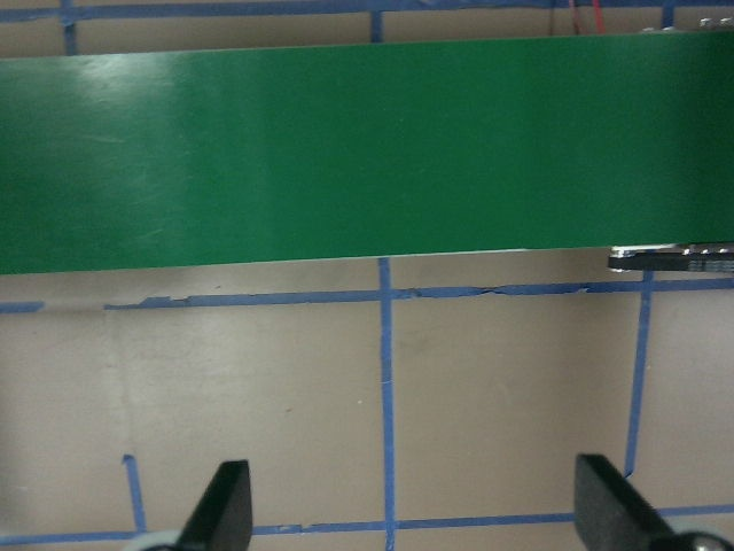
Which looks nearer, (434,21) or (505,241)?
(505,241)

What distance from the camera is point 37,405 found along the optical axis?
0.50m

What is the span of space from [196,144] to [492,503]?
0.43m

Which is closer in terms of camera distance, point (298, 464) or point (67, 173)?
point (67, 173)

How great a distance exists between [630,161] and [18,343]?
0.54 m

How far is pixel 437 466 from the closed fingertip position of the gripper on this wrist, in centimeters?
38.9

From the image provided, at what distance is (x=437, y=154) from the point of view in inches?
15.15

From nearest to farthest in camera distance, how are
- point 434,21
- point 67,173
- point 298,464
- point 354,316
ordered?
point 67,173 < point 434,21 < point 354,316 < point 298,464

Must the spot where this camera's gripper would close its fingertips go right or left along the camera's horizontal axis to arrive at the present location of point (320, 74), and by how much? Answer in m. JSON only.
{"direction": "left", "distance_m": 0.046}

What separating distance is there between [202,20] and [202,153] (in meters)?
0.13

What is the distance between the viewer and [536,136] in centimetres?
38.4

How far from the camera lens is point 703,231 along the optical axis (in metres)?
0.40

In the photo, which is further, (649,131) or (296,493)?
(296,493)

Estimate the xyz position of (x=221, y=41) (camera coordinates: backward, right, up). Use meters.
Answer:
(-0.429, -0.119, 0.188)

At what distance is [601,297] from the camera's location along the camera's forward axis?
19.24 inches

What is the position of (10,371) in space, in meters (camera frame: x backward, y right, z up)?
(-0.490, -0.331, -0.088)

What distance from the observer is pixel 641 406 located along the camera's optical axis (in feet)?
1.69

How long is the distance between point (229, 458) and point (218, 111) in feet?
1.07

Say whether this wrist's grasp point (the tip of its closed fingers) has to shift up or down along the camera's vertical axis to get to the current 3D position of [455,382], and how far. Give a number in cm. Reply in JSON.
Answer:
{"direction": "down", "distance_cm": 4.4}

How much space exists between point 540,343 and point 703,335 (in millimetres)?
154

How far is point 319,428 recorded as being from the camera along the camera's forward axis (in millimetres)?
511

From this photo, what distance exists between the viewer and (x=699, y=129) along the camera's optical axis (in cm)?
38.7

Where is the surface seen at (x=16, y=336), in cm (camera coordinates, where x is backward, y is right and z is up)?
(-48.3, -32.1, -5.6)

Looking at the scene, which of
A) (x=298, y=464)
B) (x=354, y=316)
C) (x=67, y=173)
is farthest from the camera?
(x=298, y=464)

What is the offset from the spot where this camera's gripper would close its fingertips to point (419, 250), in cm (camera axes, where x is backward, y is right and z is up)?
(-24.0, 2.6, 7.6)

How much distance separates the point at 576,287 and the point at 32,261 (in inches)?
17.60

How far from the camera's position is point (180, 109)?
0.37 meters
